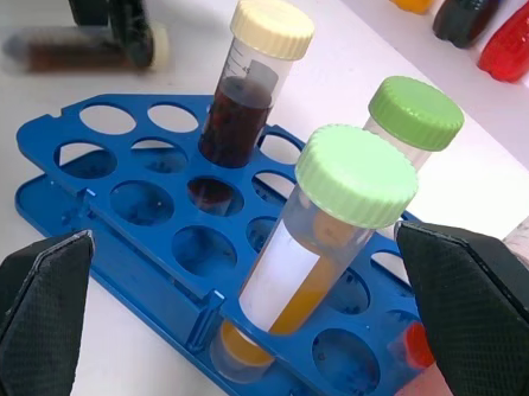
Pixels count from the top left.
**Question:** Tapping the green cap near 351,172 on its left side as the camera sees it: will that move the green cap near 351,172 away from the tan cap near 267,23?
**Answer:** yes

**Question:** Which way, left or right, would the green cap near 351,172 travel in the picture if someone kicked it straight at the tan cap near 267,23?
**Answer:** left

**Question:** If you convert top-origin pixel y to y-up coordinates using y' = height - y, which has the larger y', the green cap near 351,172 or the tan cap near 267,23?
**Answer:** the tan cap

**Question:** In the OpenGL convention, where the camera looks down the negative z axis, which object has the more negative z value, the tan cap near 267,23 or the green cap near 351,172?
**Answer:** the tan cap

